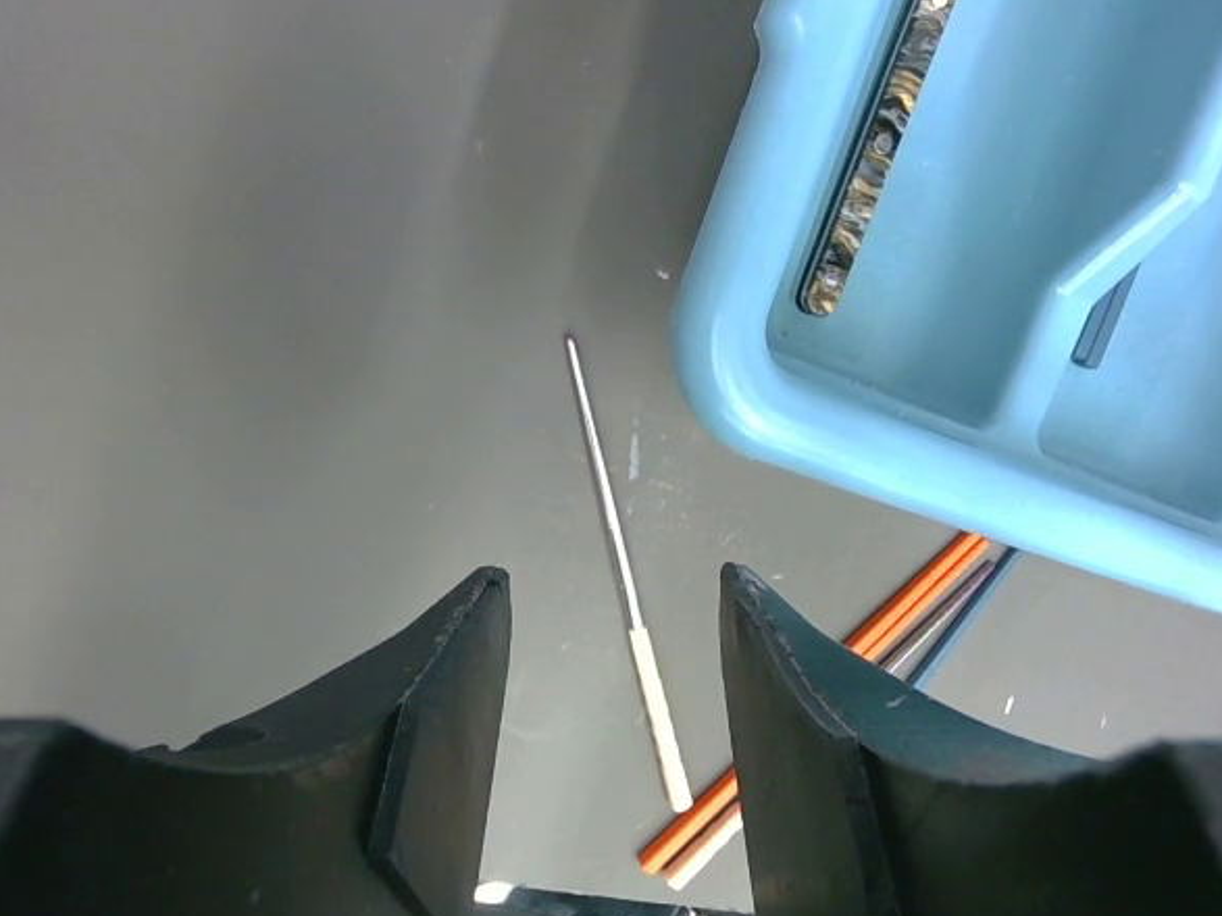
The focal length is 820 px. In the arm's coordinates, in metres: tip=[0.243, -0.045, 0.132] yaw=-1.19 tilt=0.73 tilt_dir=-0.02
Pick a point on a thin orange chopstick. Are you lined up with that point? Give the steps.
Thin orange chopstick: at (875, 635)
Where the gripper would land, going straight down: (493, 466)
Offset right in the picture ≈ 0.149 m
Offset up in the picture ≈ -0.078 m
Picture right, in the arm's axes = (cos(yaw), sin(yaw)) = (cos(-1.19), sin(-1.19)) = (0.372, -0.928)
Picture up, in the arm's axes = (-sin(yaw), cos(yaw)) = (0.928, 0.372)
Move = offset right * picture right + offset up * picture up = 0.149 * (0.372, -0.928) + (-0.078) * (0.928, 0.372) = (-0.017, -0.167) m
New position = tip + move = (0.243, -0.045) + (-0.017, -0.167) = (0.226, -0.212) m
Distance to move = sqrt((-0.017)^2 + (-0.167)^2) = 0.168 m
Lined up (within 0.02 m)? 0.168 >= 0.02, so no
